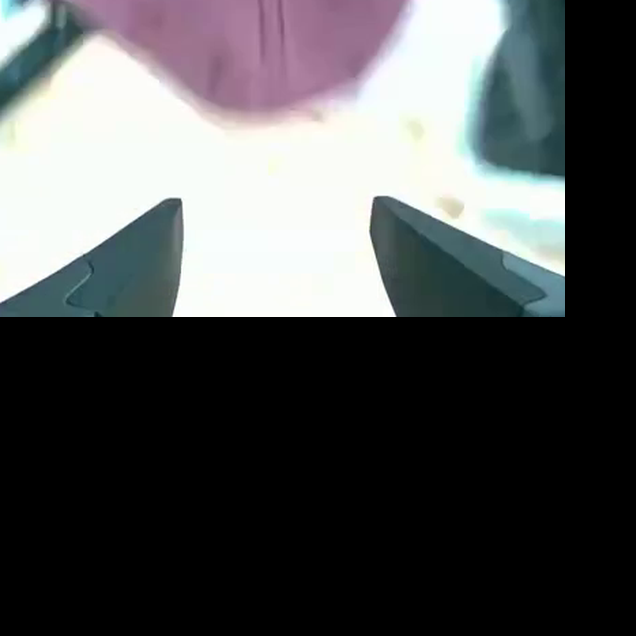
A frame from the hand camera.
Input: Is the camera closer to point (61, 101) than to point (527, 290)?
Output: No
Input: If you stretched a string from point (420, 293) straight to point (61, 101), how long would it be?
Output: Around 0.585 m, point to point.
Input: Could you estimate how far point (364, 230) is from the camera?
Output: 0.367 m or so.
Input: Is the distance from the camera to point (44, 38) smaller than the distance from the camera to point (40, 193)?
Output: No
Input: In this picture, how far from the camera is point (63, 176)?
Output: It's roughly 0.501 m from the lens.
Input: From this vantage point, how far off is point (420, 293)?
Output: I'd say 0.086 m.
